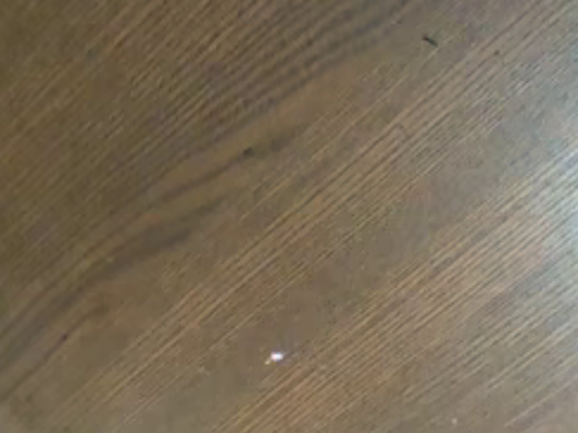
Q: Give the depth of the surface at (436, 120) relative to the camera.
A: 282 millimetres.
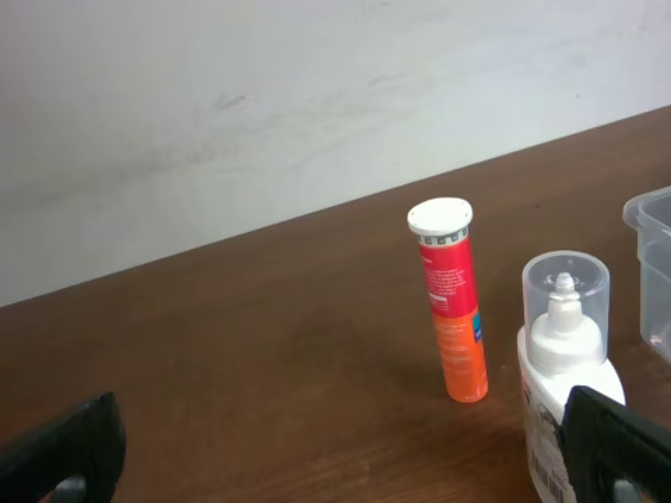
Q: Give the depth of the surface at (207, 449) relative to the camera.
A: 327 millimetres.
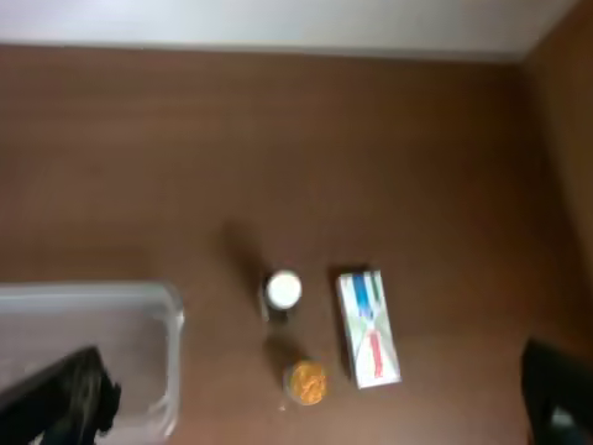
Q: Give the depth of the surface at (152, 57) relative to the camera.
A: 553 millimetres.
